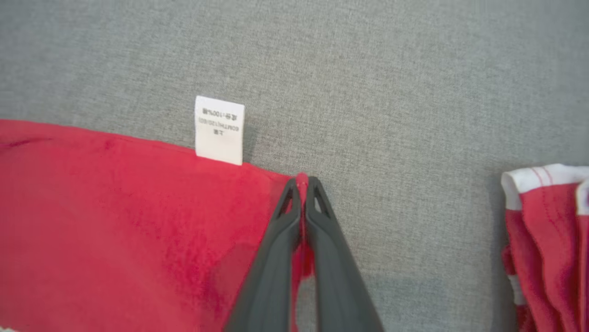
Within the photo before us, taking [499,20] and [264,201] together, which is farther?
[499,20]

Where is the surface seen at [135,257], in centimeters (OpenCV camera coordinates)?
(-8.6, 5.0, 12.1)

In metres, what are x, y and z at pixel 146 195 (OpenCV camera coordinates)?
(-0.082, 0.017, 0.126)

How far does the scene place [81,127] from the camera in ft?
0.44

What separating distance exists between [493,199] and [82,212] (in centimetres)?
24.9

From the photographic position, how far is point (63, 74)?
0.14 m

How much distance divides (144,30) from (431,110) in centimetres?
19.6

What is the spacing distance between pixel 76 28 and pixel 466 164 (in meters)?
0.27

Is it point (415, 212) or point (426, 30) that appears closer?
point (415, 212)

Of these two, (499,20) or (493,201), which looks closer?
(493,201)

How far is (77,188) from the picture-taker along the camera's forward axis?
4.88 inches

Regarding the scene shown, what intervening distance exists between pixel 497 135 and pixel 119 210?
0.24 meters

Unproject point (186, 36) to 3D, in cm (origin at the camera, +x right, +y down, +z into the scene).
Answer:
(-6.9, -8.3, 14.5)

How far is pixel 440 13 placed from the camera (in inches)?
6.52

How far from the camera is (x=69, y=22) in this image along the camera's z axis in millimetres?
143

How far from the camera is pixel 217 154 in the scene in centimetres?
12.8

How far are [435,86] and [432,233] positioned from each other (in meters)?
0.10

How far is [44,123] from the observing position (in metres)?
0.13

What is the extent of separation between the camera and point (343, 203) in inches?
5.38

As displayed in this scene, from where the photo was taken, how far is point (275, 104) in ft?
0.46

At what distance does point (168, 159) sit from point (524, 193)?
0.654 feet
